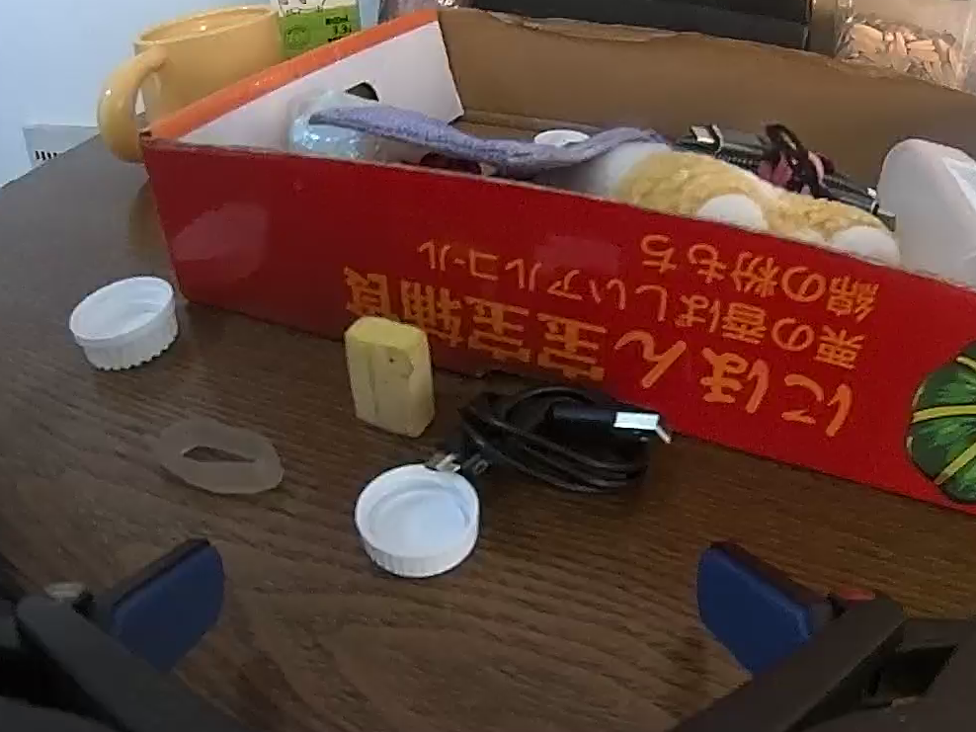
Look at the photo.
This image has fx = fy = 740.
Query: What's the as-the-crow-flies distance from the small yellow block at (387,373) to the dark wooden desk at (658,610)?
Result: I'd say 9.6 cm.
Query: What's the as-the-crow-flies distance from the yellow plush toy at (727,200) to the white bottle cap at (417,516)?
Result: I'd say 11.9 cm.
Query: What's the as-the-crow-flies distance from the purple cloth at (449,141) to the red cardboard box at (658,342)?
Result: I'd say 9.0 cm.
